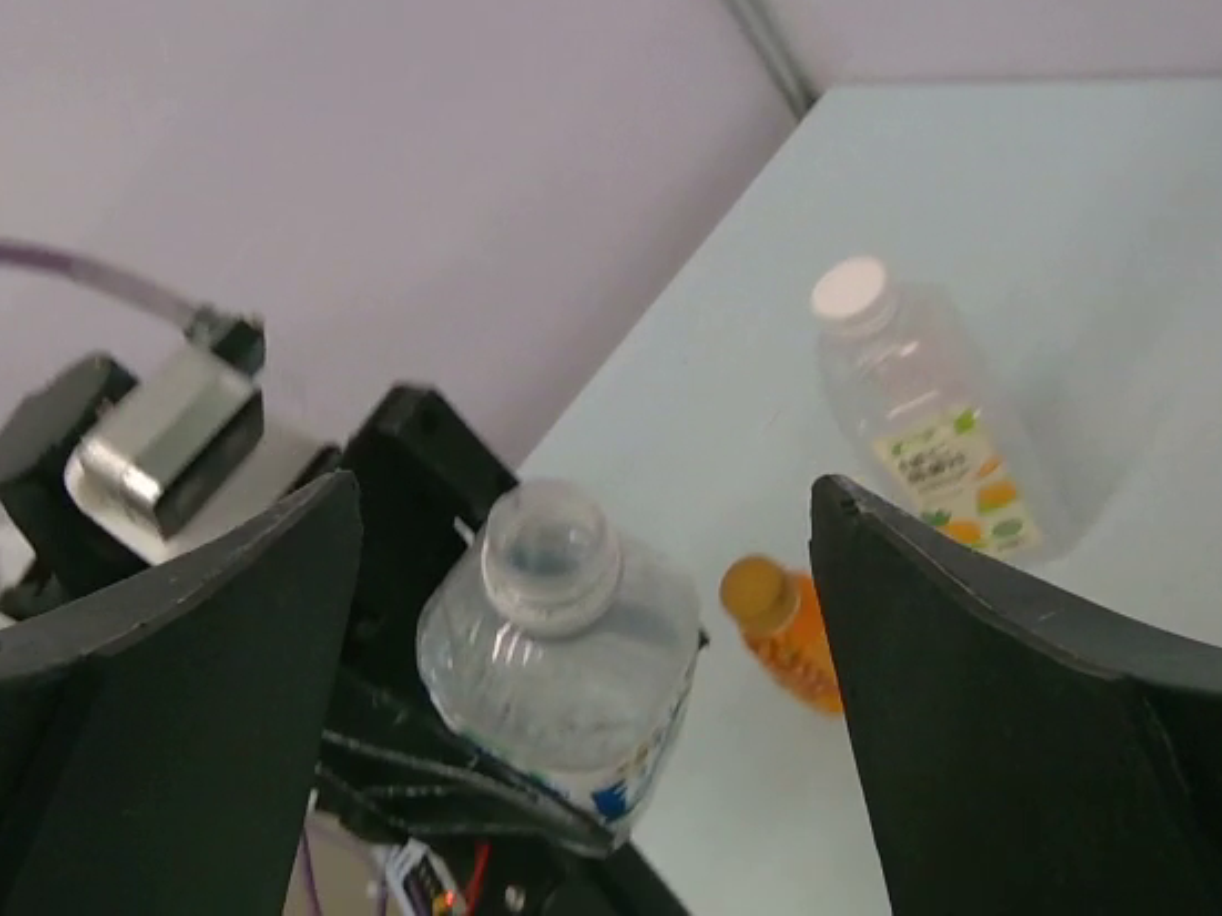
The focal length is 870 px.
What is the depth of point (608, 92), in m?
0.898
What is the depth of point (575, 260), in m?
0.932
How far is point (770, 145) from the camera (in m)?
1.026
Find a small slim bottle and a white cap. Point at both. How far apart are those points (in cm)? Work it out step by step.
Small slim bottle: pixel (919, 404), depth ~ 42.1 cm
White cap: pixel (854, 300), depth ~ 40.8 cm
Offset in the image plane ~ 6.1 cm
Depth offset = 42.1 - 40.8 = 1.3 cm
Distance = sqrt(offset in the image plane**2 + depth offset**2) = sqrt(6.1**2 + 1.3**2) = 6.2 cm
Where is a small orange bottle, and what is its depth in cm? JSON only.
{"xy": [770, 599], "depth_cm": 47.0}
